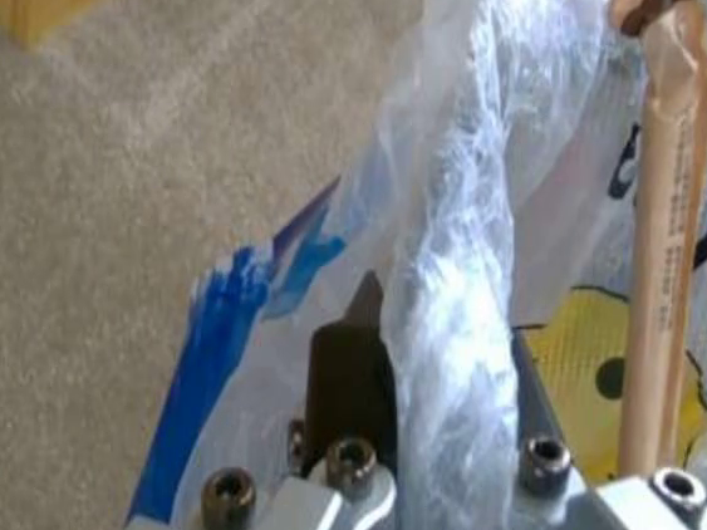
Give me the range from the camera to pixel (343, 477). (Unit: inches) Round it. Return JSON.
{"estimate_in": 4}
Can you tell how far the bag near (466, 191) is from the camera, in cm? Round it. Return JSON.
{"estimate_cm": 12}
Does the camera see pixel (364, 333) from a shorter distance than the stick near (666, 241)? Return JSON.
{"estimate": true}
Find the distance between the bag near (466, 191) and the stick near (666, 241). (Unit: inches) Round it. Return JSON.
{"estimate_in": 3}
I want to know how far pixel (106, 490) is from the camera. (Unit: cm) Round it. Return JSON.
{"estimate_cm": 44}
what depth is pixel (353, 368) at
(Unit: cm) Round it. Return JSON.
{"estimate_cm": 11}
